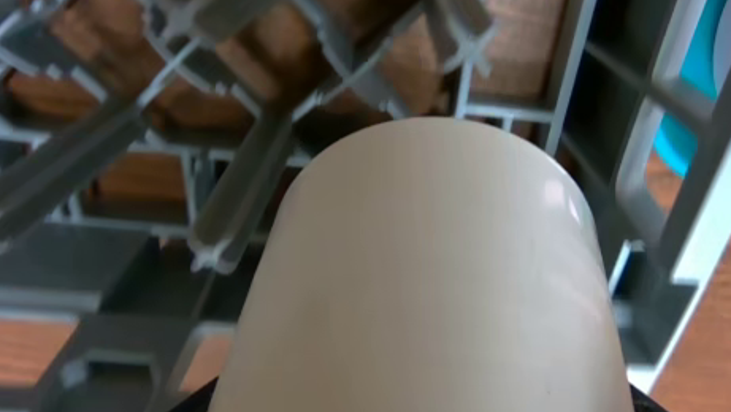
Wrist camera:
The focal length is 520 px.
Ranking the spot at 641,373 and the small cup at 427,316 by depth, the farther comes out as the spot at 641,373.
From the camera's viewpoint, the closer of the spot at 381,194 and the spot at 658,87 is the spot at 381,194.
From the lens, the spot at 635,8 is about 0.148 m away.
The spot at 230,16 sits 0.110 m from the camera.
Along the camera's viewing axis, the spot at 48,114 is 0.207 m out.
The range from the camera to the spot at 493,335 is 0.067 m.
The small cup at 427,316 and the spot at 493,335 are 0.009 m apart.
